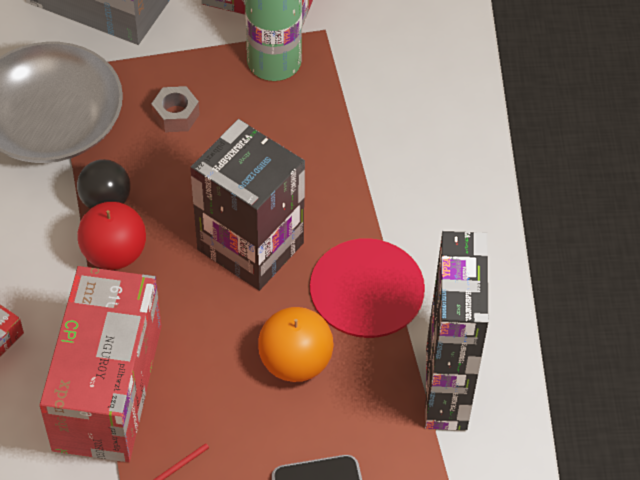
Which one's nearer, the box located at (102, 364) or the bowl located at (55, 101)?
the box
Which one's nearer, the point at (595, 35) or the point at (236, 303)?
the point at (236, 303)
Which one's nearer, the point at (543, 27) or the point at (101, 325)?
the point at (101, 325)
